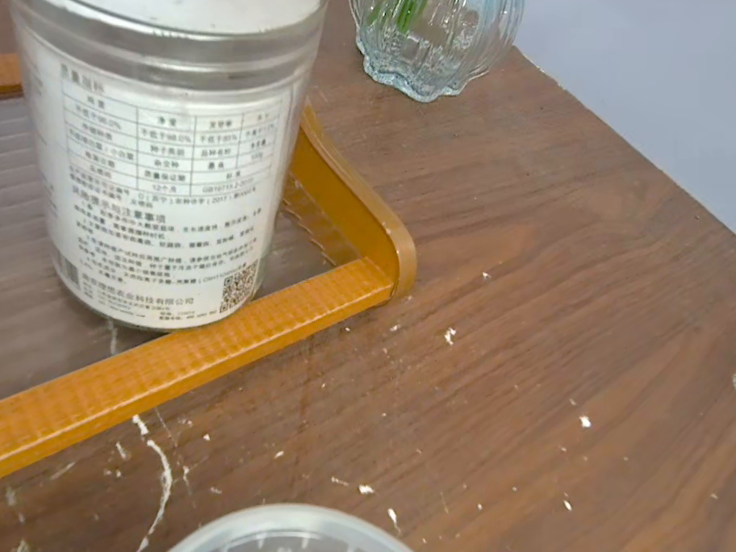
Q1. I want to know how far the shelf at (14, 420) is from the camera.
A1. 5.8in

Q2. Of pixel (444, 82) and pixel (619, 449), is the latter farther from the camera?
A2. no

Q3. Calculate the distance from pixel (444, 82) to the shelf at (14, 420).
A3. 13.4in

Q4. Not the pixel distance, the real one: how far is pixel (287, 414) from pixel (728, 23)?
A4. 17.6in

